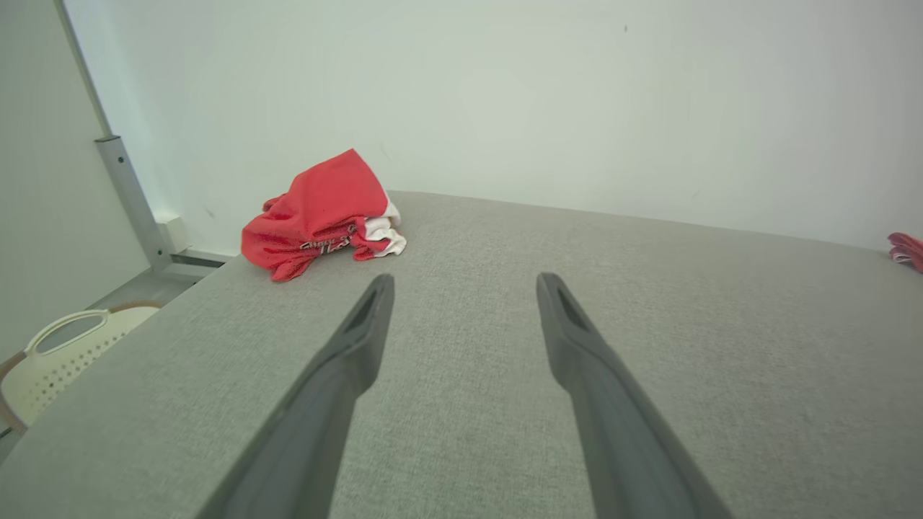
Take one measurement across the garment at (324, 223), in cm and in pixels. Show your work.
Actual span ~ 14.8 cm
Opposite edges: (248, 259), (386, 196)
Span in pixels = sqrt((386 - 248)**2 + (259 - 196)**2) = 152 px
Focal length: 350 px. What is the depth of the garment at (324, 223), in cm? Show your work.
Depth = focal length * actual span / span in pixels = 350 * 14.8 / 152 = 34.1 cm
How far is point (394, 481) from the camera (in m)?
0.19
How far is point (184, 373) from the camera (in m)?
0.24
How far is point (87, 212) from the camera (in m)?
0.66
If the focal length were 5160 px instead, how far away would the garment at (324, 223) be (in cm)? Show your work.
Depth = focal length * actual span / span in pixels = 5160 * 14.8 / 152 = 502.4 cm
